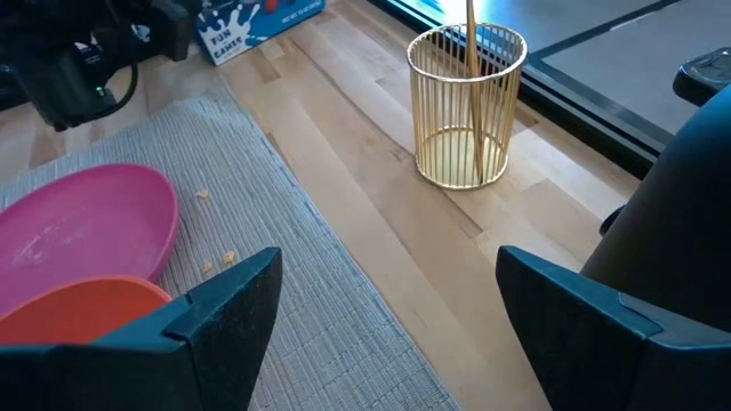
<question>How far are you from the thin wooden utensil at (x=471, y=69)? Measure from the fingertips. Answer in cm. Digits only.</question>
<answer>21.5</answer>
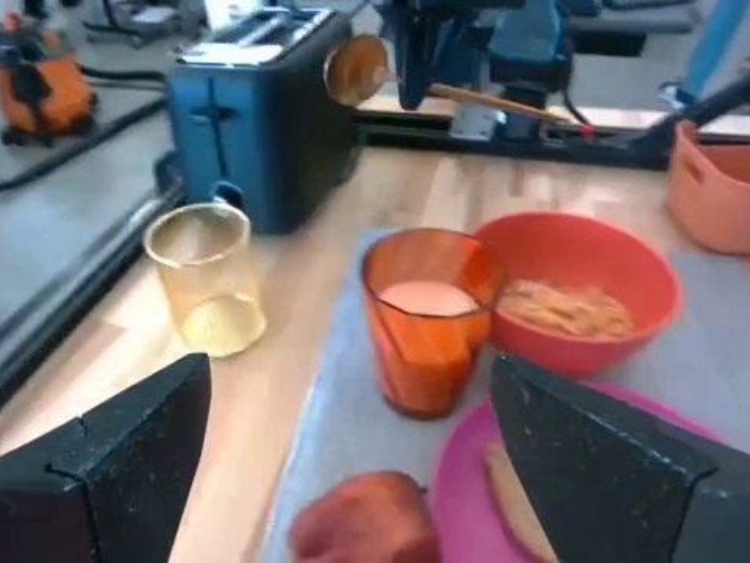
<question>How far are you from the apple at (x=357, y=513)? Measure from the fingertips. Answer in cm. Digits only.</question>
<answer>17.6</answer>
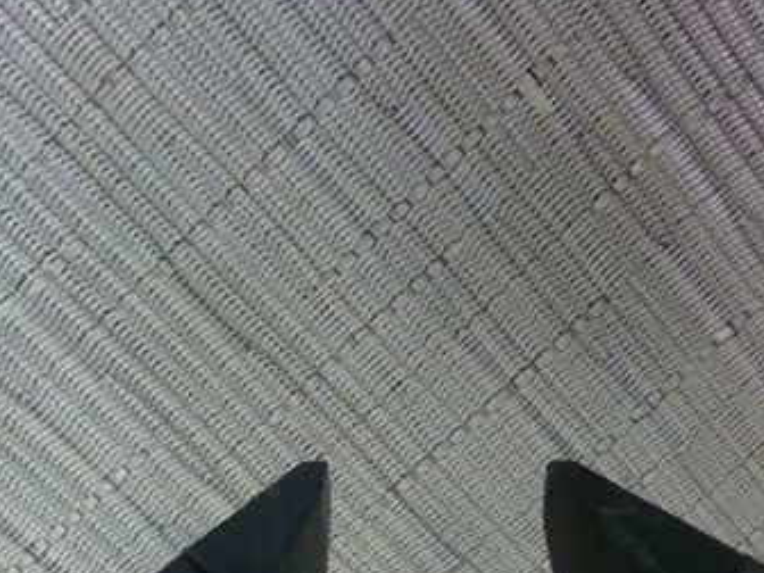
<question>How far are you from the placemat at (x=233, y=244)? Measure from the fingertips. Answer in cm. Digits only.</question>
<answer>5.6</answer>
